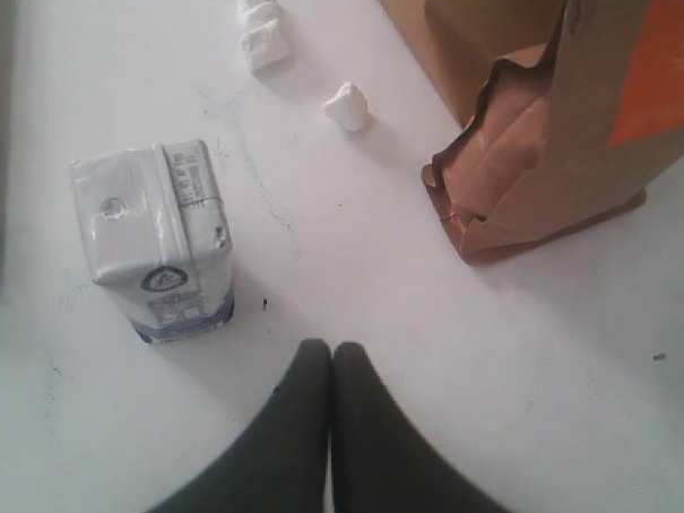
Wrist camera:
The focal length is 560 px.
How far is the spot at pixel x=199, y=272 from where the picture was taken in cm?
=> 16.9
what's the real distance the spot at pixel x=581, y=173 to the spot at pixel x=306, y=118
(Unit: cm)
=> 14.9
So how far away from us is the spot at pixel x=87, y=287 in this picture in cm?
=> 26.1
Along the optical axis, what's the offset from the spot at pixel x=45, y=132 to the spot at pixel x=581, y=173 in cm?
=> -5.6
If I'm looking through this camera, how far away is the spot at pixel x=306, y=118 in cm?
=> 31.0
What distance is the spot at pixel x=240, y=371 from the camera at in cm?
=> 25.8
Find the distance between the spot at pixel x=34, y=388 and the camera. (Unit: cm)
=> 24.3
